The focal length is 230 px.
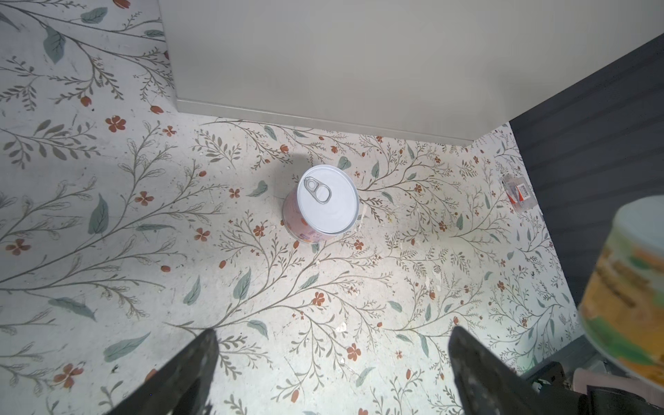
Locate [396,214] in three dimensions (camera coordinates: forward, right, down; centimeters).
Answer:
(37.1, 10.2, 1.0)

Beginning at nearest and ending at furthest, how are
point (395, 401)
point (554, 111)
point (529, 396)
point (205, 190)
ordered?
point (529, 396)
point (205, 190)
point (395, 401)
point (554, 111)

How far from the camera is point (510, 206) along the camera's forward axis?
528mm

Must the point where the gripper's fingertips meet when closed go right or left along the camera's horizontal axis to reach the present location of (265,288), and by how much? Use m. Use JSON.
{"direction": "left", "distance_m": 0.073}

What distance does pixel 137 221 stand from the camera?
224 millimetres

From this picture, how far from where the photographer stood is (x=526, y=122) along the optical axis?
66.2 centimetres

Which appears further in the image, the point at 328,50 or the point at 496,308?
the point at 496,308

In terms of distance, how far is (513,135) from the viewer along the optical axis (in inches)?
24.76

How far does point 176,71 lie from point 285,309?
24.9cm

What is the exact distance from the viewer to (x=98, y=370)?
0.614 ft

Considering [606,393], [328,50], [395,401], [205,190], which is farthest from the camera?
[606,393]

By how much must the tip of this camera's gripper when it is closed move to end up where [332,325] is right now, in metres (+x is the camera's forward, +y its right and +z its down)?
(0.185, 0.001, 0.081)

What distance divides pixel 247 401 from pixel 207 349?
0.188m

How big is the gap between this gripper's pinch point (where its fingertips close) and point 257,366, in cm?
18.8

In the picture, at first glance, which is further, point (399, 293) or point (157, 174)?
point (399, 293)

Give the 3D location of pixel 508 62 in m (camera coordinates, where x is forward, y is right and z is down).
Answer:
(0.284, 0.215, -0.166)

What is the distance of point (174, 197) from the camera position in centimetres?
24.3

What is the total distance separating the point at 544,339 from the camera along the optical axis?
448 millimetres

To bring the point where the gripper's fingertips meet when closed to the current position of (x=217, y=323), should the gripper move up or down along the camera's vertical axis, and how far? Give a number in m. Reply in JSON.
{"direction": "down", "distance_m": 0.056}

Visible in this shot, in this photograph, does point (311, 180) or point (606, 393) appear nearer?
point (311, 180)

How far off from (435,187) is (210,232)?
37.3 cm

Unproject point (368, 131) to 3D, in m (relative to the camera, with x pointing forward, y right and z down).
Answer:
(0.380, 0.059, -0.115)

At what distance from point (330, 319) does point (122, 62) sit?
0.358 meters

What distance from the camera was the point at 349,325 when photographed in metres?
0.289

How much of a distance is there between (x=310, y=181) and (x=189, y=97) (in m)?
0.155

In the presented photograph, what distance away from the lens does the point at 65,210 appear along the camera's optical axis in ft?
0.669

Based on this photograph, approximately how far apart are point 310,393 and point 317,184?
209mm
